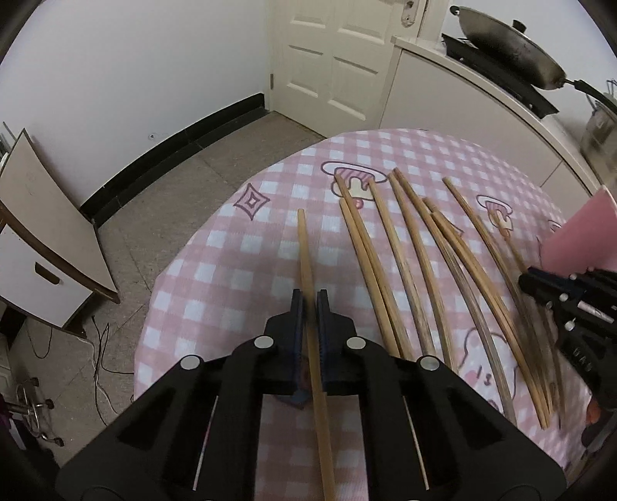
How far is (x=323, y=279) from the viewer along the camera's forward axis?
0.453 feet

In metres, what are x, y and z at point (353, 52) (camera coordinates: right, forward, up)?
(0.193, 0.825, 0.836)

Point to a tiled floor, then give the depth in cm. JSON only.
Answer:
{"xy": [174, 200], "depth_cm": 102.3}

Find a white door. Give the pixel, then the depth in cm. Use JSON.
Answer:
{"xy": [332, 58], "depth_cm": 91.0}

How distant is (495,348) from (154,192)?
4.464ft

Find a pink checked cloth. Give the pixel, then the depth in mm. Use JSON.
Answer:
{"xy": [216, 254], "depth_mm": 140}

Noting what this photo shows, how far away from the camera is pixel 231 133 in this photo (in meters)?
1.312

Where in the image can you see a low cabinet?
(42, 247)

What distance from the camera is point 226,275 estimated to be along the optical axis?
13.4cm

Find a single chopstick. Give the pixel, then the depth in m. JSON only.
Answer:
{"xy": [304, 247], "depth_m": 0.147}

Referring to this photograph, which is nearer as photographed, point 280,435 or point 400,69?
point 280,435

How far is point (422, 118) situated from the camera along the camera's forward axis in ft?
1.353

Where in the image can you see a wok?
[513,46]

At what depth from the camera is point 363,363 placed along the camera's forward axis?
69mm

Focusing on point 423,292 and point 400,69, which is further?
point 400,69

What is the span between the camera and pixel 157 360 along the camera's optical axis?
10.2cm

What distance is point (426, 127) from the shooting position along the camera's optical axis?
42.0 centimetres

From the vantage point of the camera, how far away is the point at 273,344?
0.079 m

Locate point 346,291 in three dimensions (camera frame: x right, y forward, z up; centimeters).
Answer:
(2.1, 13.5, -3.1)

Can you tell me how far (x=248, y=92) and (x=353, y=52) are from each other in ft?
2.536

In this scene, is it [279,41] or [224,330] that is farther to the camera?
[279,41]

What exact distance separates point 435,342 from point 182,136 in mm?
1472

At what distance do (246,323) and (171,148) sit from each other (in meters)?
1.399
